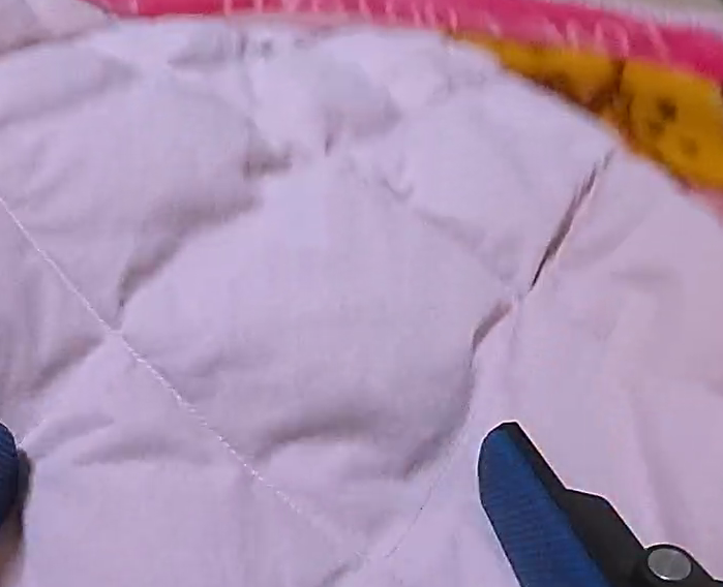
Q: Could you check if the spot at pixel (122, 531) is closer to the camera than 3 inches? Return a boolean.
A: False
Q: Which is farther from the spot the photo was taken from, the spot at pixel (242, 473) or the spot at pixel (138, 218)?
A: spot at pixel (138, 218)
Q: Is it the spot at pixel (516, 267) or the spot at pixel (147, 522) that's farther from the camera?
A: spot at pixel (516, 267)
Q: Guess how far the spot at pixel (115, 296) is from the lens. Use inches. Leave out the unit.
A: 4.9
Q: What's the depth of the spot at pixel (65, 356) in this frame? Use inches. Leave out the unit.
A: 4.6
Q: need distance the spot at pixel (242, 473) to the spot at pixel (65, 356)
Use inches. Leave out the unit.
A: 1.7
